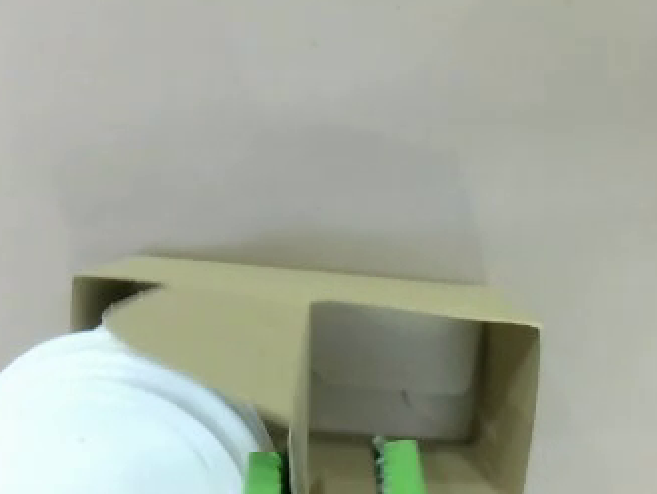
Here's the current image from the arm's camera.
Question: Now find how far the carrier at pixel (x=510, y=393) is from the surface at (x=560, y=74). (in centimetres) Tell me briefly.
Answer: Best guess: 15.7 cm.

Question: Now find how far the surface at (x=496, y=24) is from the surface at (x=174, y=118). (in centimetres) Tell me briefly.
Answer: Best guess: 16.2 cm.

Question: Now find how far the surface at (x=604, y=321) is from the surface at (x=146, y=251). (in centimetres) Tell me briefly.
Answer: Best guess: 23.3 cm.

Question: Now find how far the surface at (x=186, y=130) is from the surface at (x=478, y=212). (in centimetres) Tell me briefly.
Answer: Best guess: 14.6 cm.

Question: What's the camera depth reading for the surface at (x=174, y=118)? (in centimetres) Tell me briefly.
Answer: Close to 33.7 cm.

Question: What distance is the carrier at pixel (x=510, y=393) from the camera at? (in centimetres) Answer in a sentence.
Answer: The carrier at pixel (x=510, y=393) sits about 30.4 cm away.

